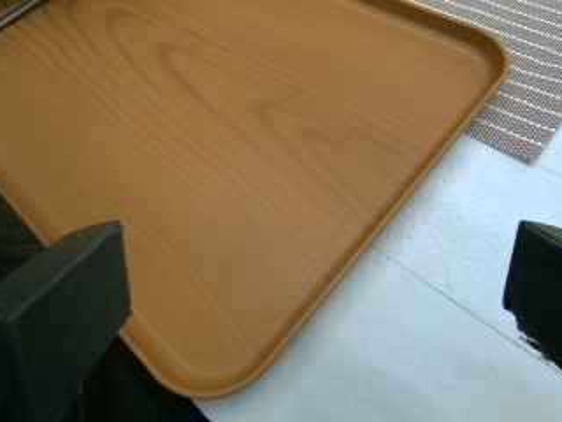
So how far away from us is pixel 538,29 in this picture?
approx. 24.8 centimetres

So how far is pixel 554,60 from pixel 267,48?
approx. 18.2 centimetres

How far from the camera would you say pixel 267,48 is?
approx. 26.6 centimetres

